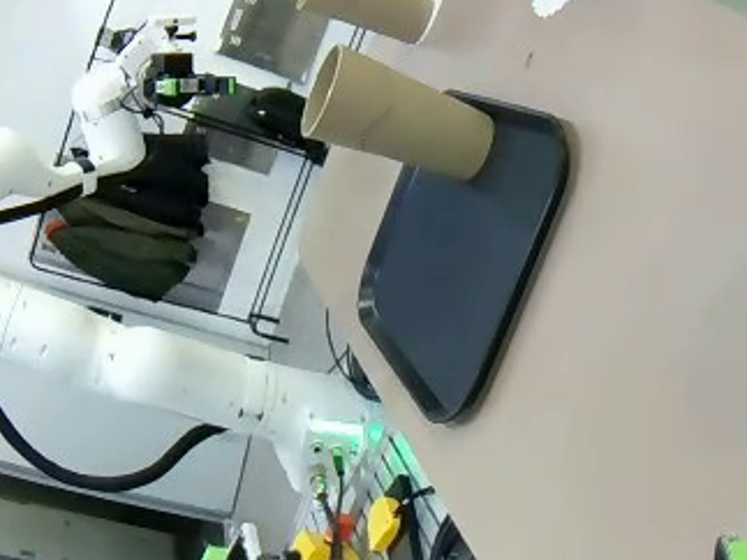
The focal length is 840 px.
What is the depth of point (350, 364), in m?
1.216
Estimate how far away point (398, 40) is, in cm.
110.9
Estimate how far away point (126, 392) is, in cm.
103.2
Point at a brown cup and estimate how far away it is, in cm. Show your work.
Location: (368, 105)
Edge pixels: (388, 156), (413, 79)
Size in the image = √((413 − 388)² + (156 − 79)²) = 81 px
Real size ≈ 7.1 cm
Distance = focal length × real size / size in the image = 840 × 7.1 / 81 = 73.6 cm
